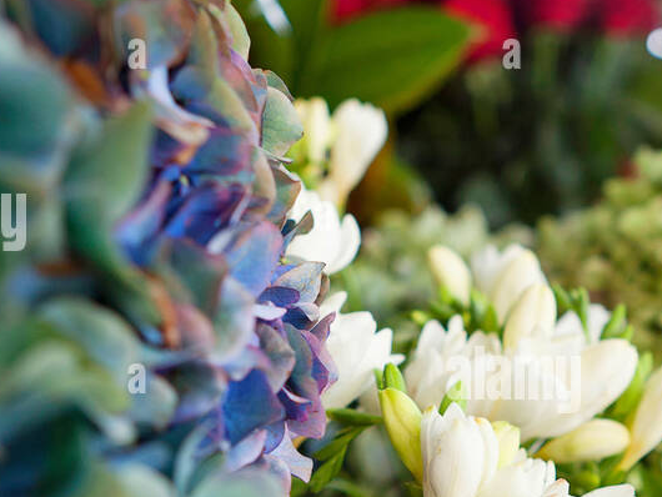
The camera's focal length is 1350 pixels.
relative depth the spot at (x=521, y=114) wrt the spot at (x=205, y=307): 57.3 cm
relative depth the spot at (x=460, y=124) wrt the spot at (x=85, y=231): 60.3 cm
distance from camera to the green leaf located at (x=387, y=58): 63.5 cm
3D dist the spot at (x=205, y=307) to the green leaf located at (x=387, y=58): 44.1 cm
Euclidean the spot at (x=85, y=231)–the spot at (x=521, y=114): 61.3 cm
